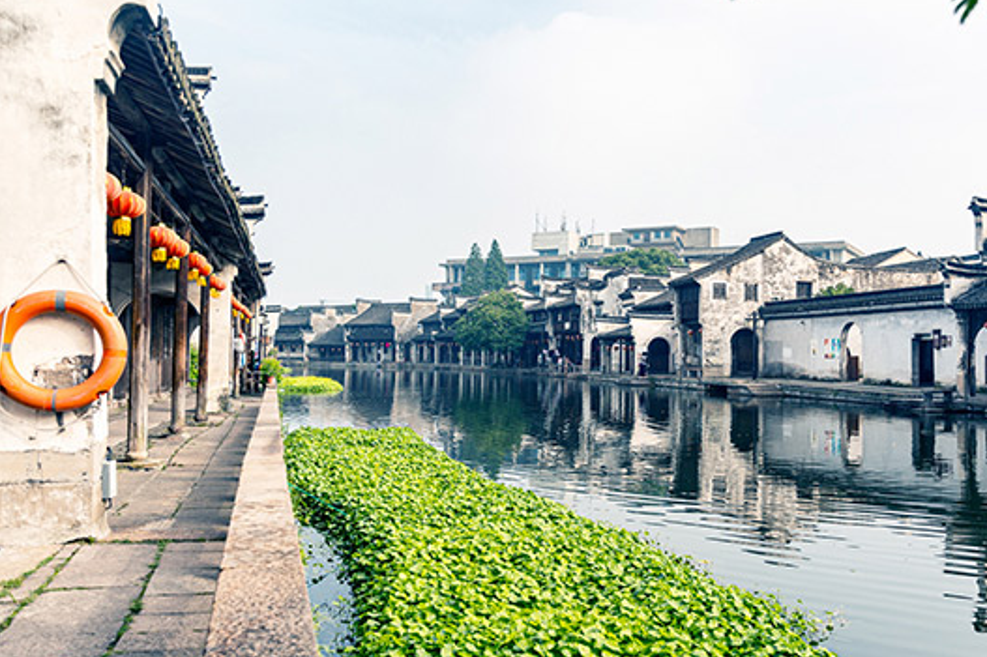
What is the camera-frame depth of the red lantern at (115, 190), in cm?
727.7
